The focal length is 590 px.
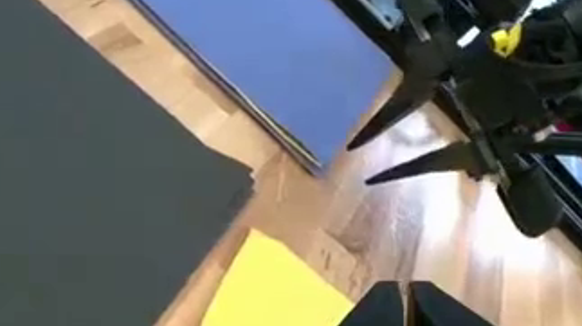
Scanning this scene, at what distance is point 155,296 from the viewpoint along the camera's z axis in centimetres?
27.4

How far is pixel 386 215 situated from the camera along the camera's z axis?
0.441 m

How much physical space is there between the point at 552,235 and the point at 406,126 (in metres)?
0.232

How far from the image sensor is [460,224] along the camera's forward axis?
506 millimetres

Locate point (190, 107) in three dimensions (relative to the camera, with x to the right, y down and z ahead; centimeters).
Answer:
(-6.1, -3.4, 37.5)

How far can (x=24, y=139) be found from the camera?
0.284 meters

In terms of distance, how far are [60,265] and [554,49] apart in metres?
0.295

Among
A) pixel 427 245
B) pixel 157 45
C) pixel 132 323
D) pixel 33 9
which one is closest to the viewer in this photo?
pixel 132 323

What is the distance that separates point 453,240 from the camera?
0.482 metres

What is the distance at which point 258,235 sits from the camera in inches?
13.47

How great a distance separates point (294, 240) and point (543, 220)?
0.518ft

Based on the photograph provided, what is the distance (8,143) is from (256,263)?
0.135 metres

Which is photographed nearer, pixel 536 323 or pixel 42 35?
pixel 42 35

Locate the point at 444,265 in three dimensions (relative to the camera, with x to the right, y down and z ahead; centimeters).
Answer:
(12.2, 8.2, 45.0)

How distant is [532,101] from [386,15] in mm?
324

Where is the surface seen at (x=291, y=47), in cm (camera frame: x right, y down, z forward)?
(0.2, -9.5, 50.0)

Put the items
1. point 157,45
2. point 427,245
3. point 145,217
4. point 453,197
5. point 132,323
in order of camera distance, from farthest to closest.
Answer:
point 453,197, point 427,245, point 157,45, point 145,217, point 132,323

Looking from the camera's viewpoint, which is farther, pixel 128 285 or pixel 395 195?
pixel 395 195

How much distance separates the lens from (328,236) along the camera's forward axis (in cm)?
38.3

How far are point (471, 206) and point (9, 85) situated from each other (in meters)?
0.397

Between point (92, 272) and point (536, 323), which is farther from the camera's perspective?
point (536, 323)

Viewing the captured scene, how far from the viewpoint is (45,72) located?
318 mm

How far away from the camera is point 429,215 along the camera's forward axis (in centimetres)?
48.3
